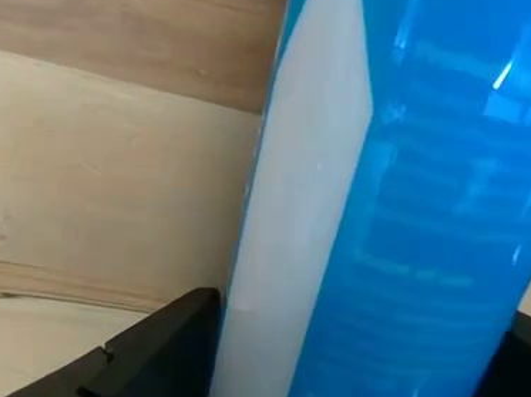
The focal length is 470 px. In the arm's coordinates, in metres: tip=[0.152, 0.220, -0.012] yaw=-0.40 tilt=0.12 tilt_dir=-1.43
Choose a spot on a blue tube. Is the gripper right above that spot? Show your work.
Blue tube: at (454, 209)
Where the gripper would land: (337, 306)
Gap right in the image: about 0.008 m
Gap up in the image: about 0.039 m
Image right, in the arm's axes = (cos(yaw), sin(yaw)) = (cos(-0.40), sin(-0.40)) = (0.921, -0.389)
Image up, in the arm's axes = (-sin(yaw), cos(yaw)) = (0.389, 0.921)
Move = gap right * image right + gap up * image up = 0.008 * (0.921, -0.389) + 0.039 * (0.389, 0.921) = (0.023, 0.033) m
Target = tip + move = (0.152, 0.220) + (0.023, 0.033) = (0.175, 0.253) m
Length of the move = sqrt(0.023^2 + 0.033^2) = 0.040 m
Lined up (within 0.02 m)? 0.040 >= 0.02, so no
